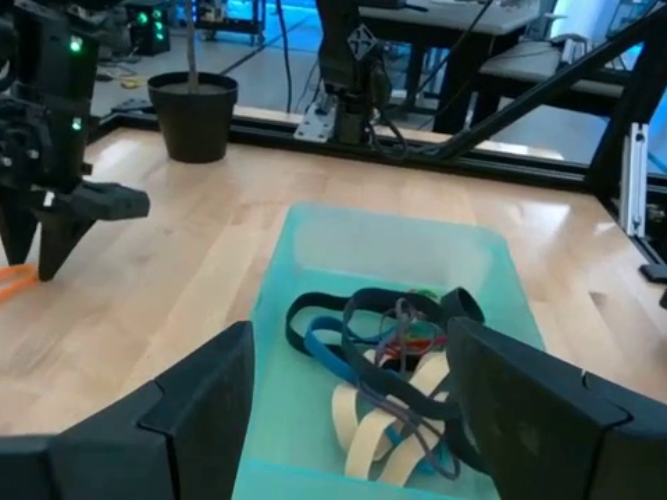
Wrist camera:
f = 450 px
| farther from lens, the spot at pixel (656, 38) or the spot at pixel (6, 139) | spot at pixel (656, 38) |
| the spot at pixel (475, 204) vs the spot at pixel (188, 203) farther | spot at pixel (475, 204) |
| true distance the spot at pixel (47, 38) to the spot at pixel (424, 267) (metres) | 0.35 |
| foreground pick, the spot at pixel (47, 38) vs the spot at pixel (424, 267) | spot at pixel (47, 38) |
| the spot at pixel (656, 38) to the spot at pixel (6, 139) dist (metres) | 0.69 |
